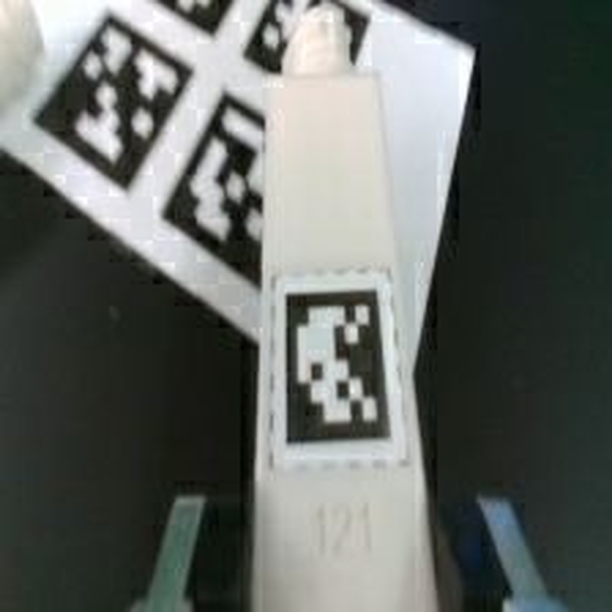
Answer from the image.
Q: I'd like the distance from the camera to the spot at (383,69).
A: Somewhere near 20.6 centimeters.
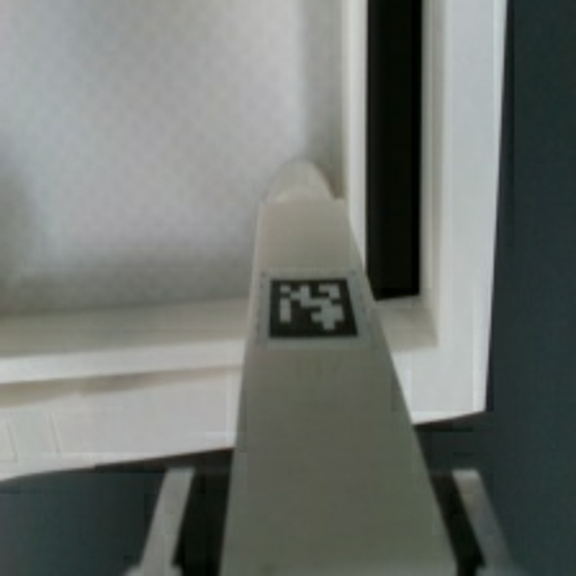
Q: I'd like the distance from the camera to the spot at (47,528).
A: Somewhere near 22.5 centimeters.
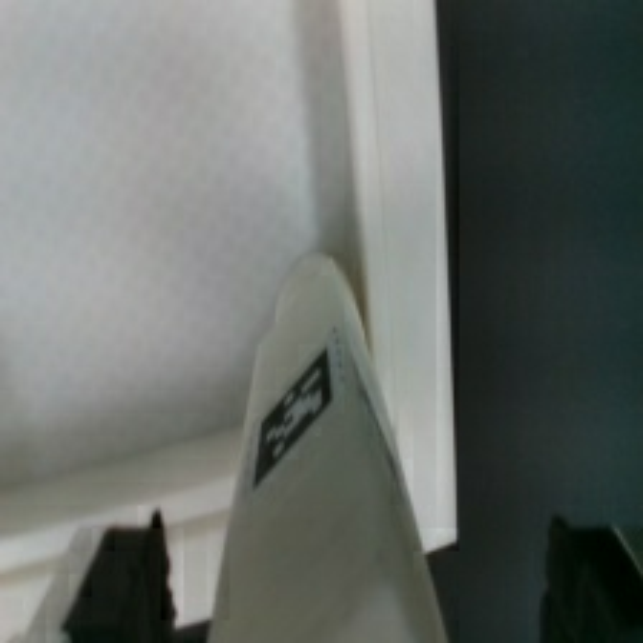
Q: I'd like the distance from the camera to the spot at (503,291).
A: Somewhere near 18.5 centimeters.
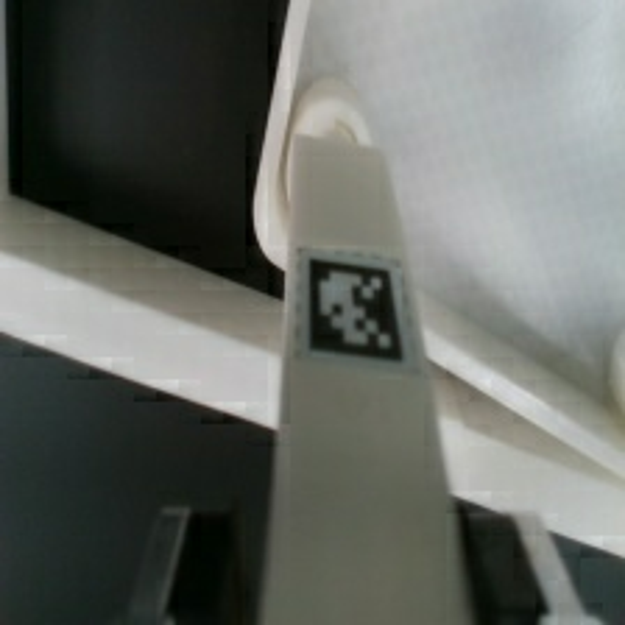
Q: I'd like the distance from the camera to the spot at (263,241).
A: Somewhere near 16.2 centimeters.
